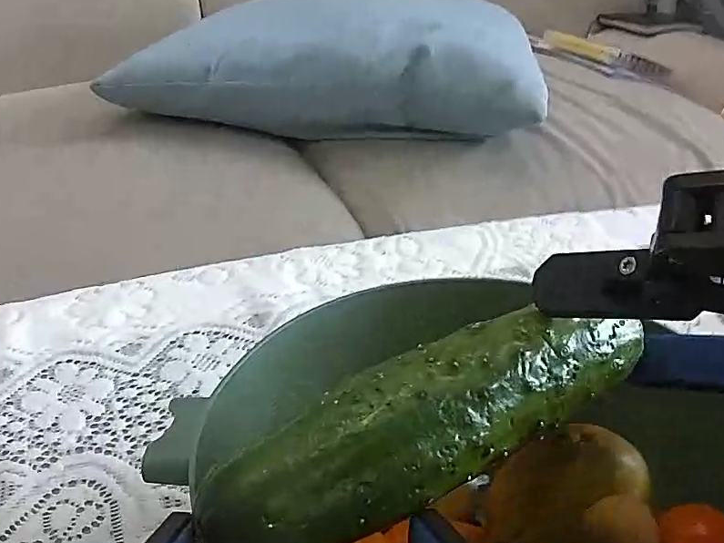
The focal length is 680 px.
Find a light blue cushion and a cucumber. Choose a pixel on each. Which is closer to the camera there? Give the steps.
Light blue cushion: at (350, 61), depth ≈ 60.2 cm
Cucumber: at (405, 431), depth ≈ 14.6 cm
Depths: 14.6 < 60.2
Closer to the camera: cucumber
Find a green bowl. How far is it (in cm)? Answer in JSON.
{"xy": [718, 452], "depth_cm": 21.7}
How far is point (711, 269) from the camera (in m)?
0.12
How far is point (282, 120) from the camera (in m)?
0.65
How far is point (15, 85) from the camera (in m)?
0.95
